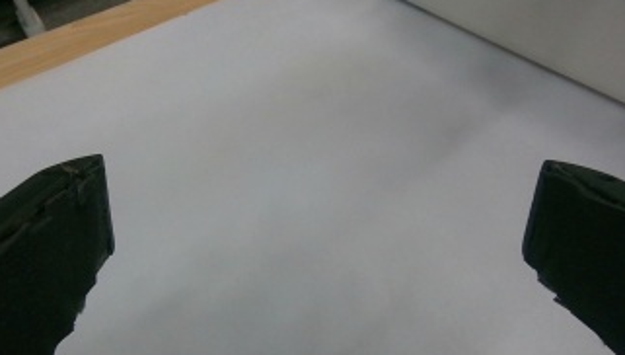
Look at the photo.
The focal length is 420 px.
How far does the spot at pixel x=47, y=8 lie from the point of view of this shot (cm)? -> About 153.9 centimetres
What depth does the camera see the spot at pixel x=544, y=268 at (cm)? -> About 9.0 centimetres
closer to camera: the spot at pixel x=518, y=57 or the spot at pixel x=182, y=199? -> The spot at pixel x=182, y=199
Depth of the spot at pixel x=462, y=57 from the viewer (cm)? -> About 33.8 centimetres
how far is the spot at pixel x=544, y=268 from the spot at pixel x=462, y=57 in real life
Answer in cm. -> About 28.1 centimetres
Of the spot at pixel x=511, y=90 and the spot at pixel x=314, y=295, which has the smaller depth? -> The spot at pixel x=314, y=295
